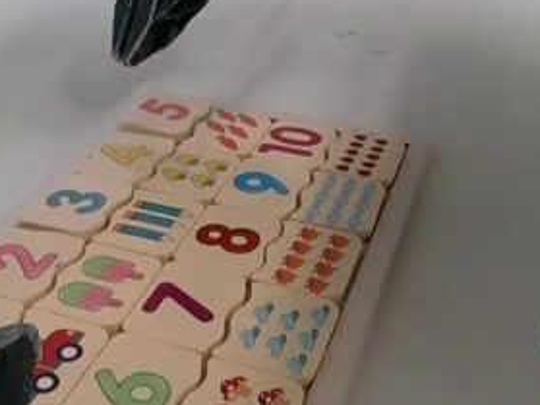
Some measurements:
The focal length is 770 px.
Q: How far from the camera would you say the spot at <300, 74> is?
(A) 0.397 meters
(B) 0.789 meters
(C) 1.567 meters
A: A
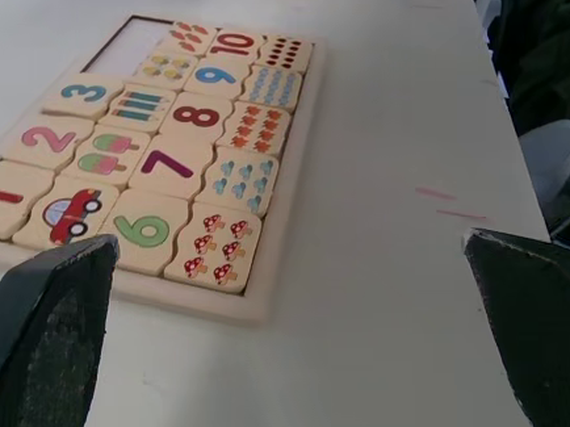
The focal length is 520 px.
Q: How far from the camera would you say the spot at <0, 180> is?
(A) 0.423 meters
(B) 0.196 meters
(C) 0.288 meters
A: B
